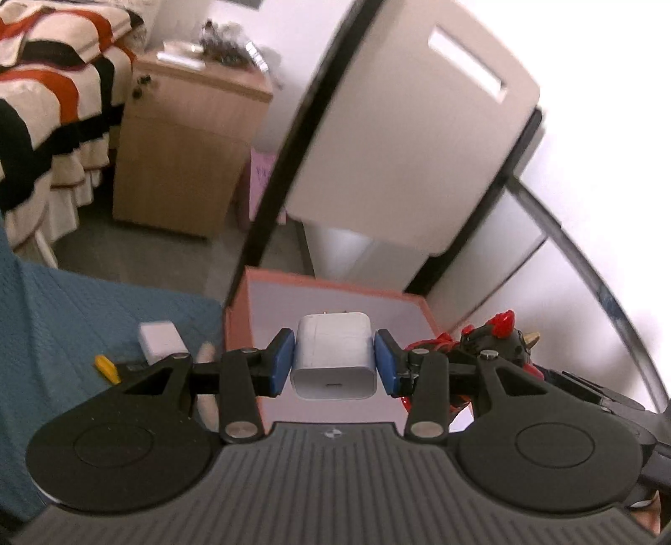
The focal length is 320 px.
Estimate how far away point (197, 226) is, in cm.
100.9
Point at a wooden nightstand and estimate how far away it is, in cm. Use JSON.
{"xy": [185, 151], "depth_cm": 79.9}
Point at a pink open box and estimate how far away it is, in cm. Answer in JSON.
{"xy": [327, 285], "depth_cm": 43.5}
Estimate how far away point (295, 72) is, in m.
1.08
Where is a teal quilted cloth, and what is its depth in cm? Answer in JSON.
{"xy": [84, 319], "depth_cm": 32.0}
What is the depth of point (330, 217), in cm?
40.9
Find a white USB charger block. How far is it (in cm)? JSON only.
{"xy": [334, 356], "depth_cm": 13.1}
